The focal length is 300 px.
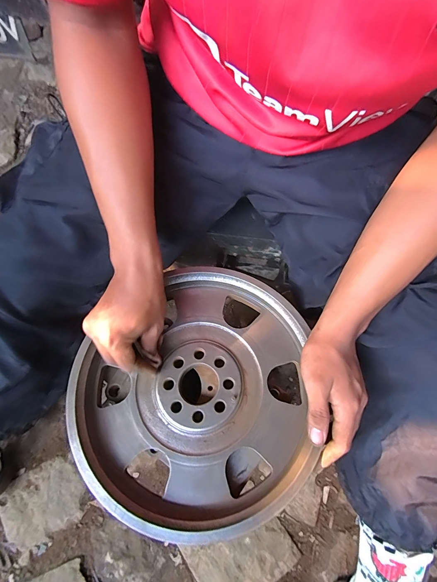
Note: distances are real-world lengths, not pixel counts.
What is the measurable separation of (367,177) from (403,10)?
0.614ft

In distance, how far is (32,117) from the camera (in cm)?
86.3

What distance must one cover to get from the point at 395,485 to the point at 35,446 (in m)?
0.657

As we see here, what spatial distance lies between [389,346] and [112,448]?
352 mm

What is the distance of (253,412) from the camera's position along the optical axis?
37.0 centimetres

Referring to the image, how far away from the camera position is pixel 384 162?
350 mm

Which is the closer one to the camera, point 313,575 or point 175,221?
point 175,221

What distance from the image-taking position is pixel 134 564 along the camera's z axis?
0.546 m

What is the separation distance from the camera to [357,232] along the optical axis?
35.5 centimetres

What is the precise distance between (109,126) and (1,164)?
0.731 metres

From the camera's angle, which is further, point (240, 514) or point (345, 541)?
point (345, 541)

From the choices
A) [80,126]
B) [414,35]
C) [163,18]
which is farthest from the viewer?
[163,18]

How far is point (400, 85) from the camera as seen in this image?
0.215 meters

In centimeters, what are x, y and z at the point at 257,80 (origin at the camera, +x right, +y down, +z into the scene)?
(3.2, -17.1, 24.1)

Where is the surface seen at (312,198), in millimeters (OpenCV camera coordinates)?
(117, -115, 370)

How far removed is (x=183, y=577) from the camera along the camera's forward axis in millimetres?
543

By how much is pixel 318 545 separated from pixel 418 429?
1.178 feet

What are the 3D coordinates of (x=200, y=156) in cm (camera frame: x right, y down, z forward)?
(-2.4, -17.3, 38.3)

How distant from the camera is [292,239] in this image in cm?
41.9

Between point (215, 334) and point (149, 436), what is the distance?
0.150 m

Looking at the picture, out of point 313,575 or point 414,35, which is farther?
point 313,575

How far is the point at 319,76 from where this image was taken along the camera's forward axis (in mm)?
221

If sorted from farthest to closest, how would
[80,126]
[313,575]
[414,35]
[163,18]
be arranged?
[313,575]
[163,18]
[80,126]
[414,35]
